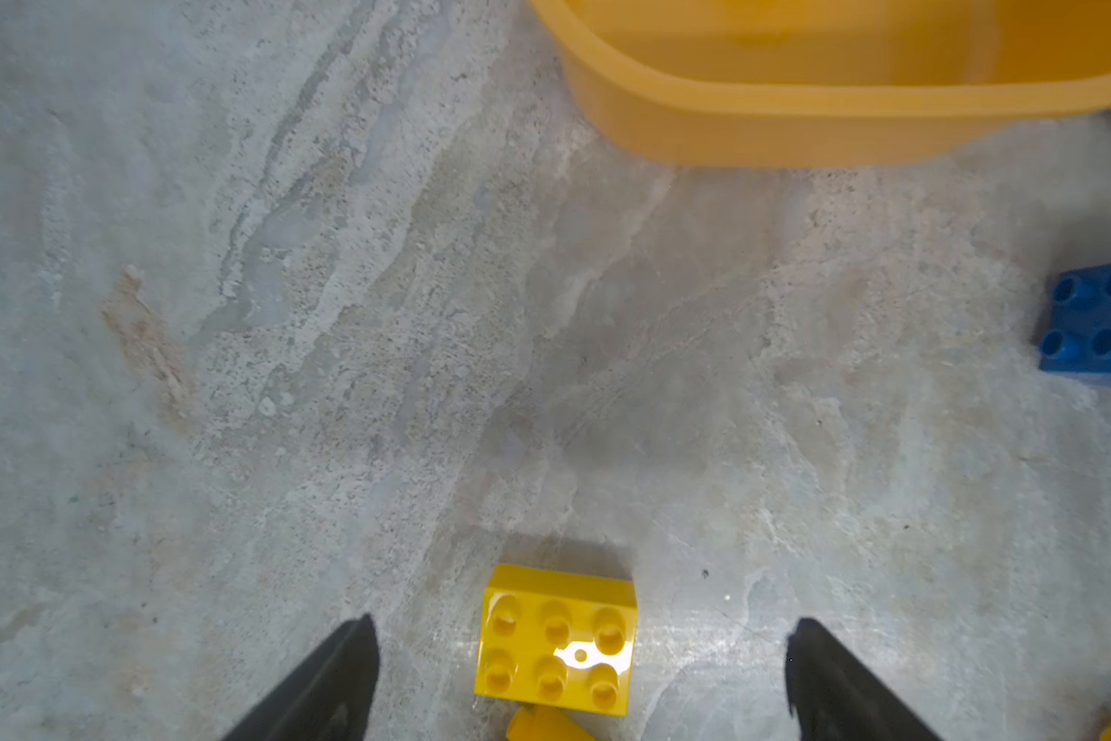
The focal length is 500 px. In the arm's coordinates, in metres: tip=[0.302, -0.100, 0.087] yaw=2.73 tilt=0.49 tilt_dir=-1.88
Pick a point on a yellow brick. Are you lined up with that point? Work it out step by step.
Yellow brick: pixel (559, 622)
Spot straight below the gripper: (587, 526)
Gap right in the image ≈ -0.008 m
Gap up in the image ≈ -0.022 m
Image right, in the arm's axes = (cos(yaw), sin(yaw)) = (cos(2.73), sin(2.73)) = (-0.916, 0.400)
Image up, in the arm's axes = (-sin(yaw), cos(yaw)) = (-0.400, -0.916)
Move = gap right × image right + gap up × image up = -0.008 × (-0.916, 0.400) + (-0.022) × (-0.400, -0.916) = (0.016, 0.017) m
Target = tip + move = (0.302, -0.100) + (0.016, 0.017) = (0.318, -0.083) m
Length of the move = √(0.016² + 0.017²) = 0.023 m
Lined up (within 0.02 m)? 0.023 ≥ 0.02, so no
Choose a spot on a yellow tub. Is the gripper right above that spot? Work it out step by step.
Yellow tub: pixel (987, 16)
Spot straight below the gripper: (587, 526)
Gap right in the image ≈ 0.129 m
Gap up in the image ≈ 0.155 m
Image right, in the arm's axes = (cos(yaw), sin(yaw)) = (cos(2.73), sin(2.73)) = (-0.916, 0.400)
Image up, in the arm's axes = (-sin(yaw), cos(yaw)) = (-0.400, -0.916)
Move = gap right × image right + gap up × image up = 0.129 × (-0.916, 0.400) + 0.155 × (-0.400, -0.916) = (-0.180, -0.090) m
Target = tip + move = (0.302, -0.100) + (-0.180, -0.090) = (0.122, -0.190) m
Length of the move = √((-0.180)² + (-0.090)²) = 0.201 m
Lined up (within 0.02 m)? 0.201 ≥ 0.02, so no
